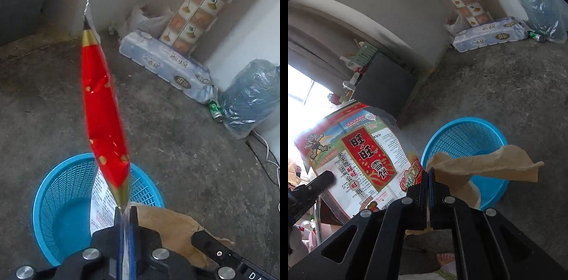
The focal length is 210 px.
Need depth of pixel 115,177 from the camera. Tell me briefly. Along the camera's viewing axis, pixel 115,177 is 9.6 cm out.
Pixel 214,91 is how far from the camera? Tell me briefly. Looking through the camera, pixel 214,91 is about 103.7 cm away.
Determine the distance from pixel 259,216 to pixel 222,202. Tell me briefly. Measured in 3D, the distance from pixel 259,216 to pixel 222,202 is 27.0 cm.
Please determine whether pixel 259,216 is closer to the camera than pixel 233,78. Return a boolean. True
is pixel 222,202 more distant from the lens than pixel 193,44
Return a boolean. False
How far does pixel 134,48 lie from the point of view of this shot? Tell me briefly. Along the camera's viewing axis, pixel 134,48 is 94.7 cm out.
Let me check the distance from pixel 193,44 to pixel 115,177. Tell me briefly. The estimated distance from pixel 115,177 to pixel 193,44 is 110.7 cm.
